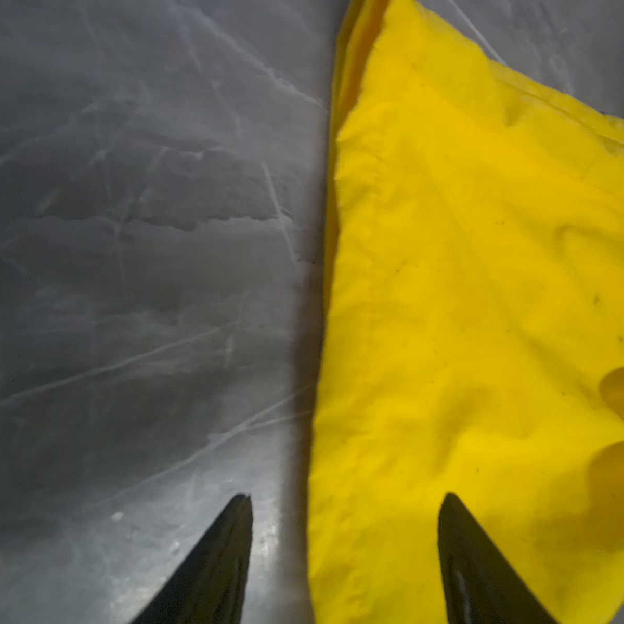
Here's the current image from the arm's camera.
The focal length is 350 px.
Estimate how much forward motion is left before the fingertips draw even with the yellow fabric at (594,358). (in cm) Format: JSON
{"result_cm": 12.1}

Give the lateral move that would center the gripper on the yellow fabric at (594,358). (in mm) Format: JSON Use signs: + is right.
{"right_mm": 158}

